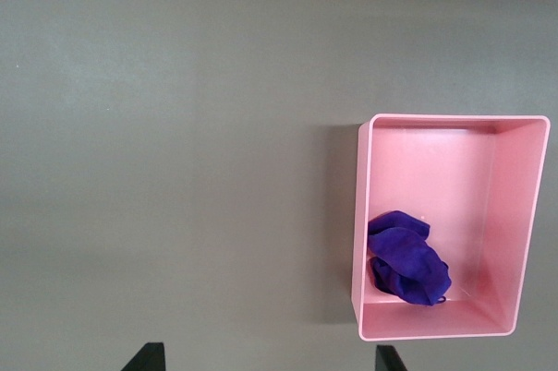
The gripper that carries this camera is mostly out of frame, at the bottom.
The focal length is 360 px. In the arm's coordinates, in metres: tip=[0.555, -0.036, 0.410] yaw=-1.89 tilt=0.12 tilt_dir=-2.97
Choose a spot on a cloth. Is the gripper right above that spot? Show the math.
Cloth: at (406, 260)
Going straight down, the gripper lands at: (274, 204)
Offset right in the image ≈ 0.201 m
Offset up in the image ≈ -0.083 m
Image right, in the arm's axes = (cos(yaw), sin(yaw)) = (cos(-1.89), sin(-1.89)) = (-0.314, -0.949)
Image up, in the arm's axes = (-sin(yaw), cos(yaw)) = (0.949, -0.314)
Move = offset right × image right + offset up × image up = 0.201 × (-0.314, -0.949) + (-0.083) × (0.949, -0.314) = (-0.142, -0.165) m
New position = tip + move = (0.555, -0.036) + (-0.142, -0.165) = (0.413, -0.201) m
Distance to move = √((-0.142)² + (-0.165)²) = 0.218 m
Lined up (within 0.02 m)? 0.218 ≥ 0.02, so no
